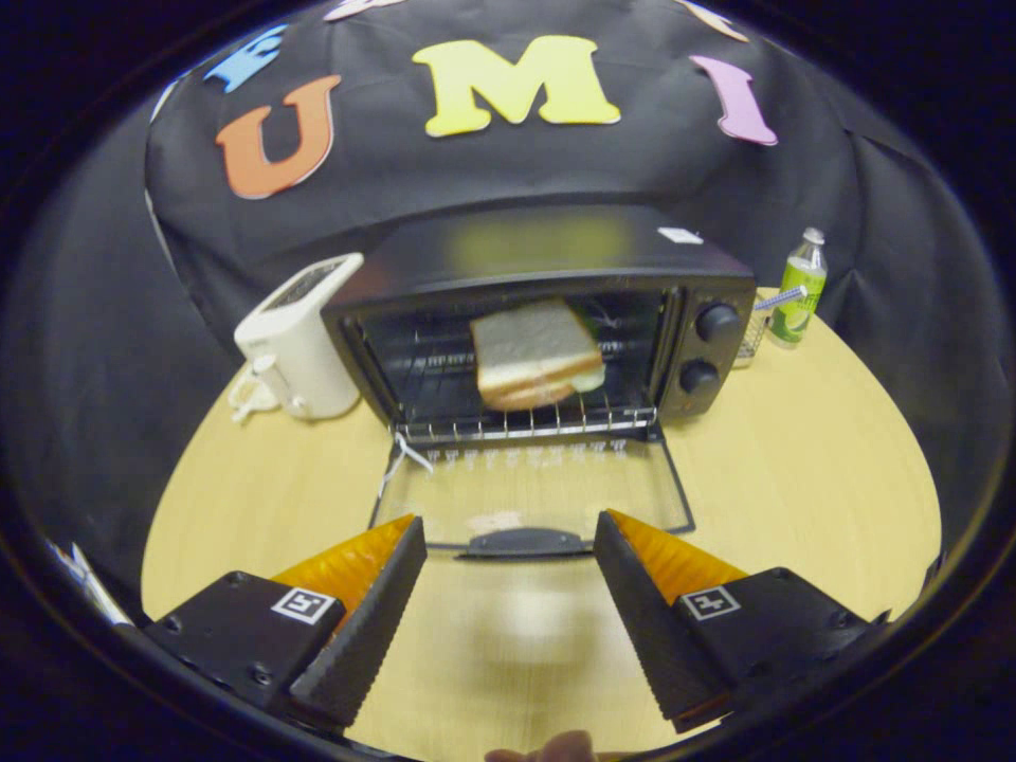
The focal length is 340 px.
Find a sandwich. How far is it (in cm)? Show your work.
Pixel: (540, 361)
Edge pixels: (476, 370), (593, 341)
Size in pixels = √((593 − 476)² + (370 − 341)²) = 121 px
Physical size ≈ 10.2 cm
Distance from the camera = focal length × physical size ÷ size in pixels = 340 × 10.2 ÷ 121 = 28.7 cm
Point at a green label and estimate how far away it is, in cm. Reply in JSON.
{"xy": [790, 313], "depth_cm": 35.1}
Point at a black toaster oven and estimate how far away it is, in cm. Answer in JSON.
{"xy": [653, 287], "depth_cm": 20.5}
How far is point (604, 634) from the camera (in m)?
0.179
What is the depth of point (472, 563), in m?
0.242
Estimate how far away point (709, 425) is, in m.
0.312
